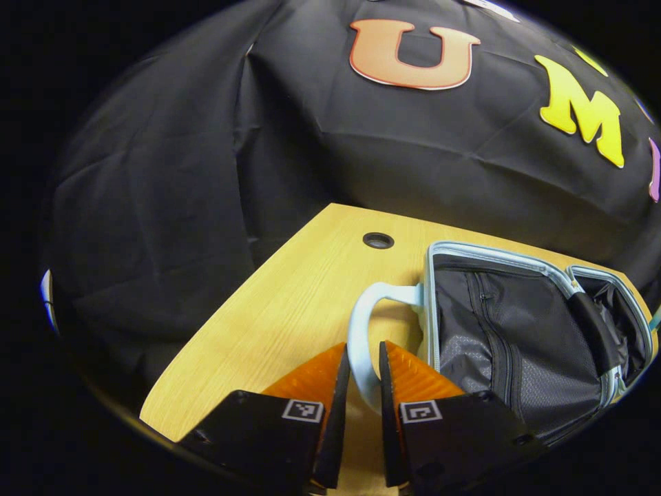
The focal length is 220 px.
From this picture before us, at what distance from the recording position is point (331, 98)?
0.375 m

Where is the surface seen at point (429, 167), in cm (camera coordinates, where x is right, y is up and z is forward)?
(19.5, 19.2, 39.2)

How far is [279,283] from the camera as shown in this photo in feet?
0.914

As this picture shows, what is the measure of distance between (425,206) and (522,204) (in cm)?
23.9

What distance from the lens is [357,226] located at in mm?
412

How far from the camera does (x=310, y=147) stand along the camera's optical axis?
45.3 cm

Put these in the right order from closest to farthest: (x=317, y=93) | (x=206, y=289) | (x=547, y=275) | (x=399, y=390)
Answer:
(x=399, y=390) → (x=547, y=275) → (x=317, y=93) → (x=206, y=289)

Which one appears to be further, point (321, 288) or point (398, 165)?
point (398, 165)

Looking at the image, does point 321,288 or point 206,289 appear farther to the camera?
point 206,289

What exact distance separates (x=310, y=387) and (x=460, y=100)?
52.7 cm

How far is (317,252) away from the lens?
1.107ft

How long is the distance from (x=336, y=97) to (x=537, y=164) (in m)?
0.471

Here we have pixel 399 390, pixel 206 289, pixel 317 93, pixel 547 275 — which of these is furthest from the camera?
pixel 206 289

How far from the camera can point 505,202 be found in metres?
0.362

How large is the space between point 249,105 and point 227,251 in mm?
414

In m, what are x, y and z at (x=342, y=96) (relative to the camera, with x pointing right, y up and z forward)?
(0.005, 0.364, 0.366)

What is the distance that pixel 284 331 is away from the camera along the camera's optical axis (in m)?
0.217

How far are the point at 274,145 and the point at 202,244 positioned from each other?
1.033 feet

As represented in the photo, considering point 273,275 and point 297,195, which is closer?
point 273,275

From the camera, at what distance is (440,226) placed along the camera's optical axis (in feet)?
1.412

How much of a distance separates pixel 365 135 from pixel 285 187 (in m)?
0.239

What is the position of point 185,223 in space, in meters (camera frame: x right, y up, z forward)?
(-0.327, 0.061, 0.411)

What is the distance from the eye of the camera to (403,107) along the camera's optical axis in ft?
1.120
